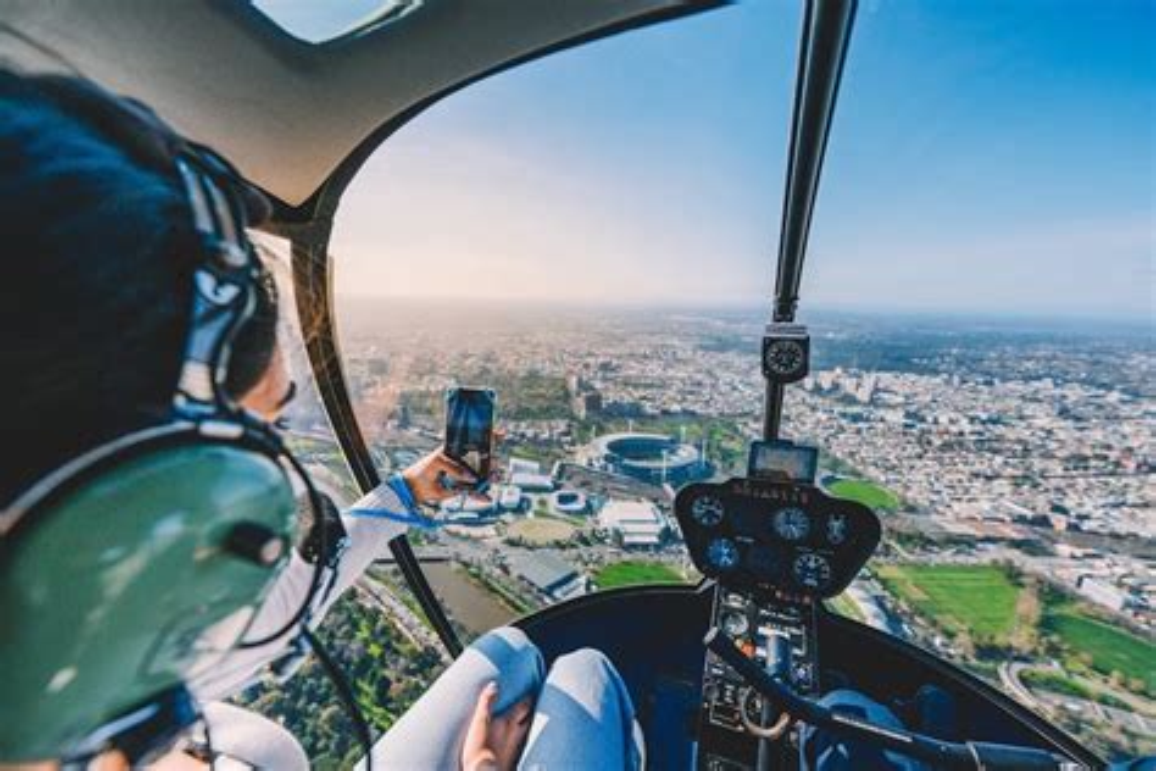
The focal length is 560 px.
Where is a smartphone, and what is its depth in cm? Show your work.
Location: (471, 428)
Endpoints: (467, 389), (481, 479)
Apparent size = sqrt((481 - 467)^2 + (479 - 389)^2) = 91 px
Real size ≈ 13.8 cm
Depth = focal length * real size / apparent size = 560 * 13.8 / 91 = 84.9 cm
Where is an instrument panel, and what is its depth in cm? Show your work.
Location: (776, 535)
Endpoints: (679, 520), (874, 550)
Apparent size = sqrt((874 - 679)^2 + (550 - 520)^2) = 197 px
Real size ≈ 36.1 cm
Depth = focal length * real size / apparent size = 560 * 36.1 / 197 = 102.6 cm
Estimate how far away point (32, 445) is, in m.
0.32
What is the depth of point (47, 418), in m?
0.33
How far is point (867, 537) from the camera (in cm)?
96.3
